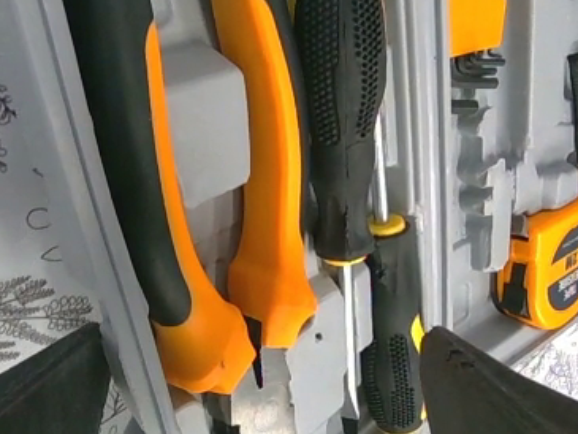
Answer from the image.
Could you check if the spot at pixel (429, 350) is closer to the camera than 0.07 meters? no
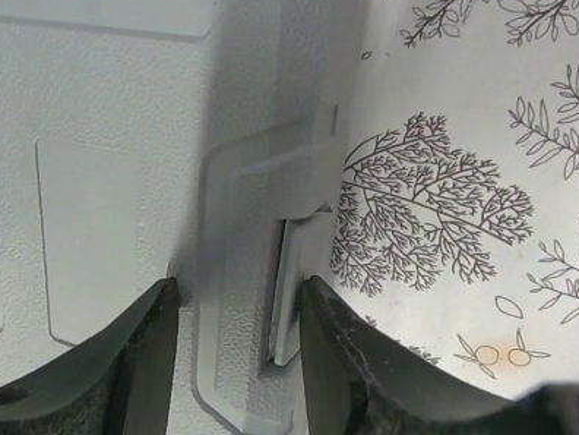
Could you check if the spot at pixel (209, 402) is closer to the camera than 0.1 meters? no
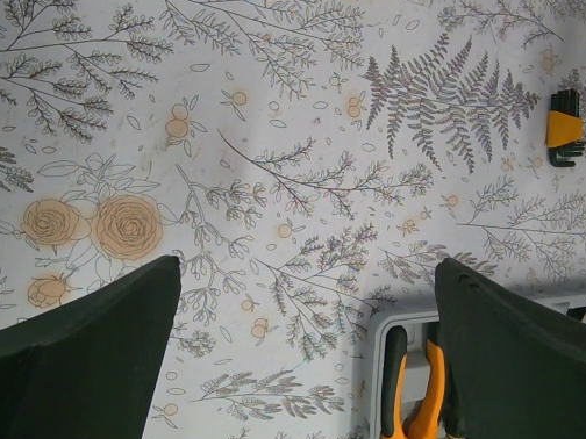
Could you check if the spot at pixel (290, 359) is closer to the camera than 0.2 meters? no
